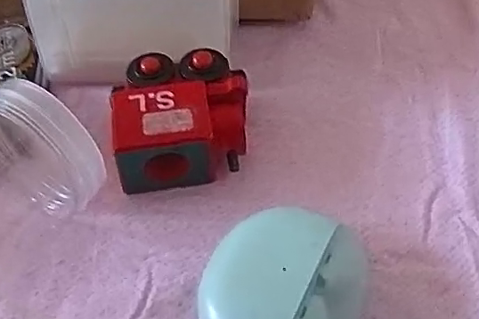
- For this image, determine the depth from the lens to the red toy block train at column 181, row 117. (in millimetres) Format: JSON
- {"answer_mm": 235}
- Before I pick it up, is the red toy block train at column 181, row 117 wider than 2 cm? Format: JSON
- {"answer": true}
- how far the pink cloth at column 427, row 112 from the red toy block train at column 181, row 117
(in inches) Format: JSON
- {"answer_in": 4.2}
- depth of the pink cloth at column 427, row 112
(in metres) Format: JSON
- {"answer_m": 0.279}
